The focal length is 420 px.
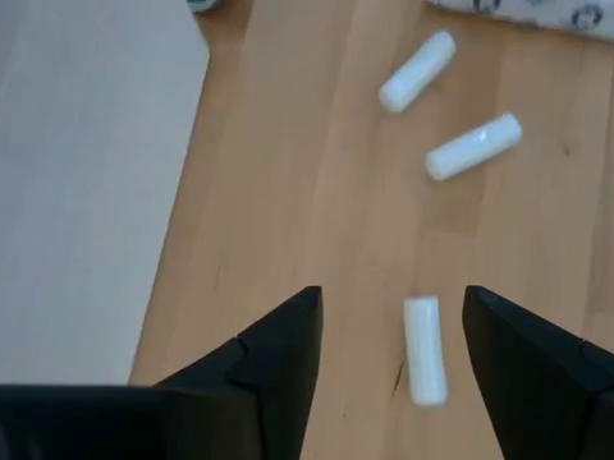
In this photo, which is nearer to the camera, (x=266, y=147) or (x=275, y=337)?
(x=275, y=337)

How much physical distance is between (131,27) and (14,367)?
0.684 ft

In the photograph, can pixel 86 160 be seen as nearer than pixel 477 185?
Yes

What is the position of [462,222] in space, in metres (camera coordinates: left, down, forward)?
(-0.132, -0.006, 0.340)

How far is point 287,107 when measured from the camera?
14.81 inches

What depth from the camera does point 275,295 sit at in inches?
13.88

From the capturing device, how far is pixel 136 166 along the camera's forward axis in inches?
12.09

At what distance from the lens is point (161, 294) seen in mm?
366

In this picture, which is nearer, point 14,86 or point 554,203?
point 14,86

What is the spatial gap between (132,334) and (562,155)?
1.289ft

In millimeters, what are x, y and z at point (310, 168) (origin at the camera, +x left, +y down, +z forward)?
(-4, -54, 365)

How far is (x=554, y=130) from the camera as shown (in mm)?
340

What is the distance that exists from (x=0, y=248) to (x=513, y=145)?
35.9 centimetres

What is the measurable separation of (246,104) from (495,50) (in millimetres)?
230

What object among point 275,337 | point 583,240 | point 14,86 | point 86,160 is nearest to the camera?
point 275,337

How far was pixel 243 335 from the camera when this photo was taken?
0.254 feet

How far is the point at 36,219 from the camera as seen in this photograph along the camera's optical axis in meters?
0.223

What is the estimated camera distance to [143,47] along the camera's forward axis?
11.25 inches

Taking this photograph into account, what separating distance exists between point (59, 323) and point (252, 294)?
141mm

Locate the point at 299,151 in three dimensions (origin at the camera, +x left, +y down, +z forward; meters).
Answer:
(0.005, -0.069, 0.369)

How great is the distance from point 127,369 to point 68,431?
355mm

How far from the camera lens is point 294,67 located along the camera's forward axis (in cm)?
38.1

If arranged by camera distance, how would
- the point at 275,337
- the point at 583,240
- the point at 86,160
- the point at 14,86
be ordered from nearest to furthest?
the point at 275,337 < the point at 14,86 < the point at 86,160 < the point at 583,240
